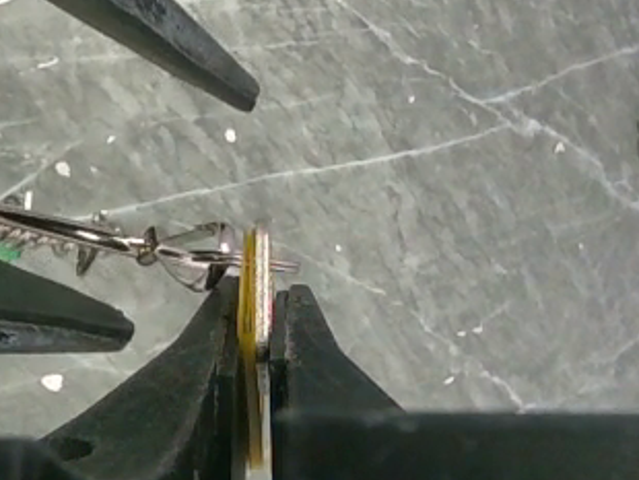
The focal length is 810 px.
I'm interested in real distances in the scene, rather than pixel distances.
How far is pixel [289, 227] from pixel [312, 361]?
0.366 m
In three-dimensional space, how far apart are pixel [135, 36] and pixel [629, 42]?
0.579 m
distance from camera to pixel [629, 42]?
0.626 m
Depth of pixel [289, 227] from the viewer?
0.473 m
Tell me how far into the scene pixel [541, 371] sits, measured from the camera.
0.597 m
Is pixel [15, 194] nearer the camera than pixel [135, 36], or is it the reverse?
Pixel [135, 36]
